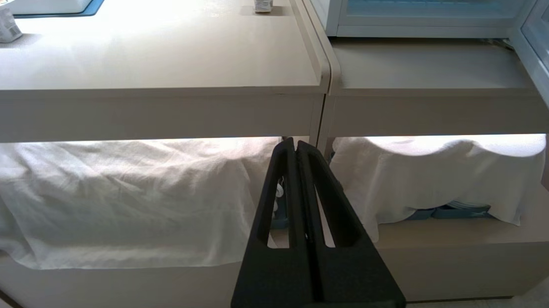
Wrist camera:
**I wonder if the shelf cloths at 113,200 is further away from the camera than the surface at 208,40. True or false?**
true

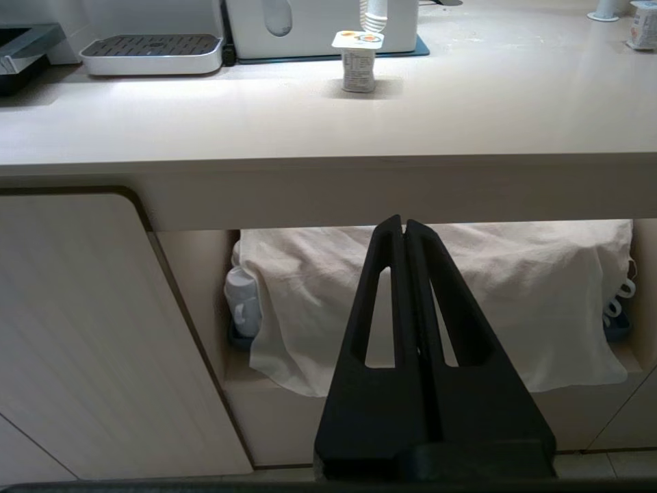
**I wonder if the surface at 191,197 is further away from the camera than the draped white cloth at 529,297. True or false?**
false

